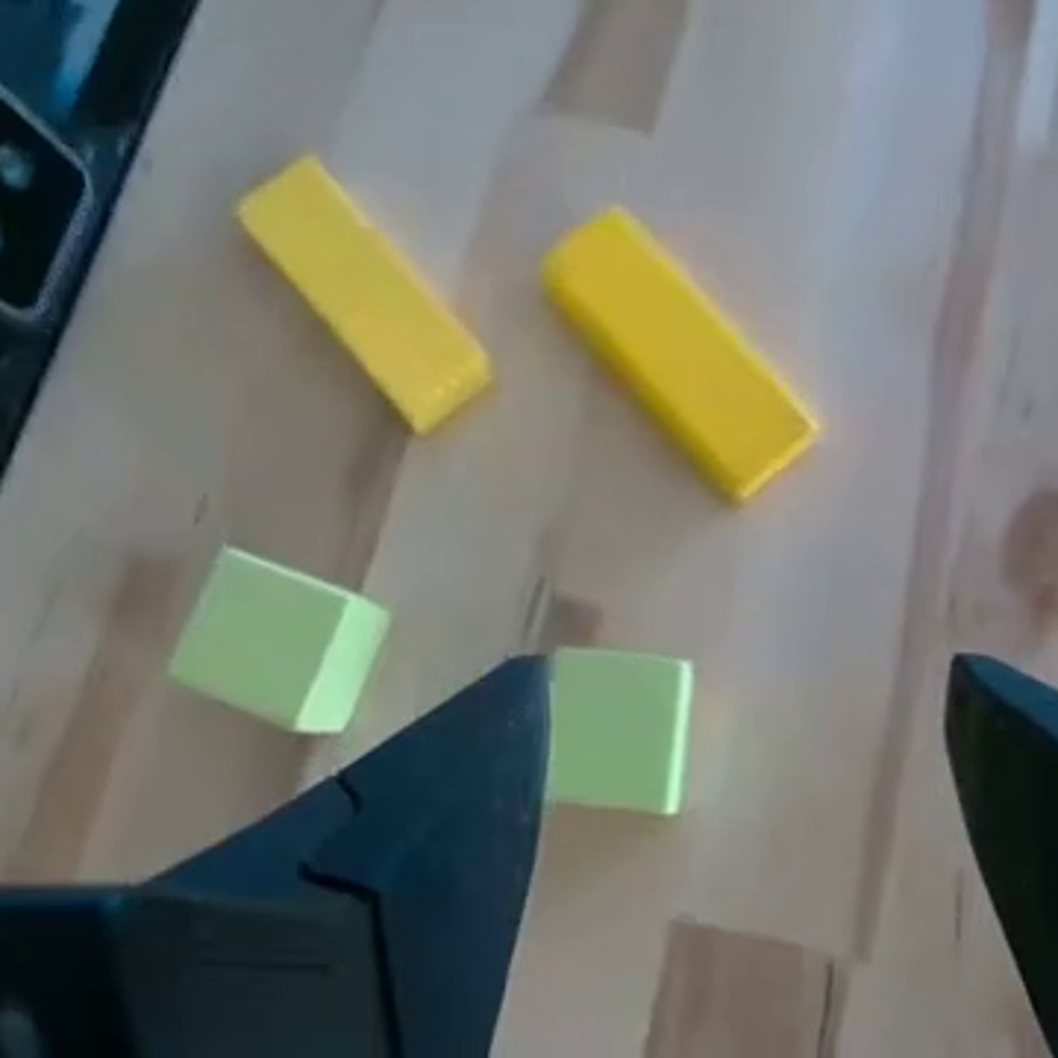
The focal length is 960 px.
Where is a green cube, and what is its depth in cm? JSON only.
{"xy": [621, 733], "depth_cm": 18.8}
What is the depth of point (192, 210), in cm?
24.6
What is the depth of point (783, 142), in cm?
24.6
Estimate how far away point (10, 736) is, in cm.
21.5
